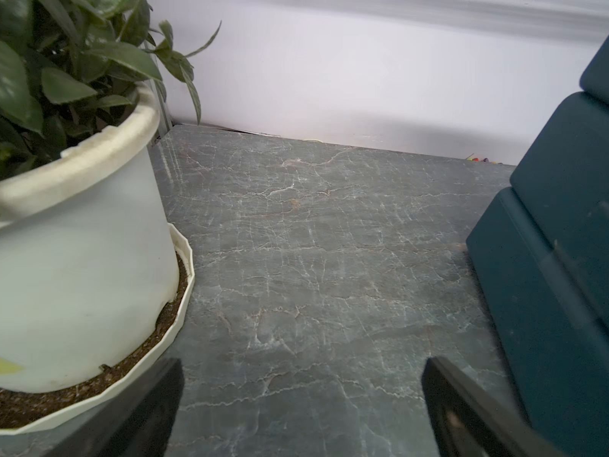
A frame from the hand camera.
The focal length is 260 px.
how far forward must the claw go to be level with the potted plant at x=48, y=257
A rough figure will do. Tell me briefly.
0.03 meters from the fingertips.
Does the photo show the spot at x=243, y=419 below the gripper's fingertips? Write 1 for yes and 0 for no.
1.
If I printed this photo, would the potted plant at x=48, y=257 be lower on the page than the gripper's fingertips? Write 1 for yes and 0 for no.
0.
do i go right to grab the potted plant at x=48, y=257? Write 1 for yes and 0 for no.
0
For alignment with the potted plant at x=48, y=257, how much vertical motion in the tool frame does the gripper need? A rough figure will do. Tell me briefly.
Just 0.03 meters up.
